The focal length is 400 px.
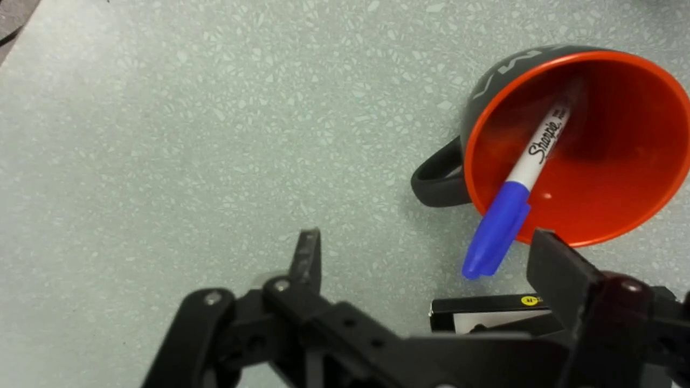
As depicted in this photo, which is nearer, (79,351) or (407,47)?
(407,47)

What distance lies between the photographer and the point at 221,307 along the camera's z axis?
104 mm

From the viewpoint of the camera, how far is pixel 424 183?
0.696ft

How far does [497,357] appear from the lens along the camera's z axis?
89 mm

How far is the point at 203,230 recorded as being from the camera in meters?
0.331

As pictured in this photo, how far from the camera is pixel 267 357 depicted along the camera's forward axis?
0.117 metres

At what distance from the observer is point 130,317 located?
1.297 ft

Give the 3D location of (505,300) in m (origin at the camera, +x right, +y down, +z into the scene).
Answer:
(0.121, 0.080, 0.302)

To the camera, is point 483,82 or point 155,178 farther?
point 155,178

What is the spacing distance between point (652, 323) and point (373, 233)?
20.8cm

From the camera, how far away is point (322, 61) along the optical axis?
25.3 cm

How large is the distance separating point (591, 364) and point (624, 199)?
0.140 meters

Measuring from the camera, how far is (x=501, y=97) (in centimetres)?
15.7

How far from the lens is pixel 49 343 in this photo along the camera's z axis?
0.438m

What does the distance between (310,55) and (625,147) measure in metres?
0.182

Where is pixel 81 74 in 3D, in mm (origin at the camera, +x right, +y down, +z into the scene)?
(-193, -88, 287)

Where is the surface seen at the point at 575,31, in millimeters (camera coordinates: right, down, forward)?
(128, -92, 221)

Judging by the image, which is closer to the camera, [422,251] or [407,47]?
[407,47]

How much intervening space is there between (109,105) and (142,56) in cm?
5.0

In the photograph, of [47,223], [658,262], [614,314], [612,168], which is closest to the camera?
[614,314]

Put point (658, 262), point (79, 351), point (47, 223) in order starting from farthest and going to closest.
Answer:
point (79, 351) → point (47, 223) → point (658, 262)

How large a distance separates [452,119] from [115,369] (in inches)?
17.48

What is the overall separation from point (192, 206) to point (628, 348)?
11.90 inches
